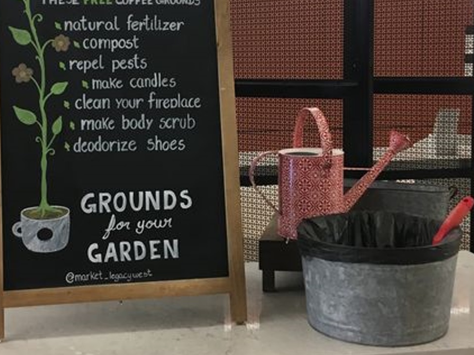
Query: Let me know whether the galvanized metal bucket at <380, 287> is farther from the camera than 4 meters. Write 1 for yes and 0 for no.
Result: 0
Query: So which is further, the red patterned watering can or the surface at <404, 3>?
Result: surface at <404, 3>
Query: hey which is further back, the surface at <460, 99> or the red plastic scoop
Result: surface at <460, 99>
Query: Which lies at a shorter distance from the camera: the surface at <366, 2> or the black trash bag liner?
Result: black trash bag liner
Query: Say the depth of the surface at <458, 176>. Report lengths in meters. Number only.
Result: 3.26
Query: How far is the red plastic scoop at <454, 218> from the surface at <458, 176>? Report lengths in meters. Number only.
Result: 1.02
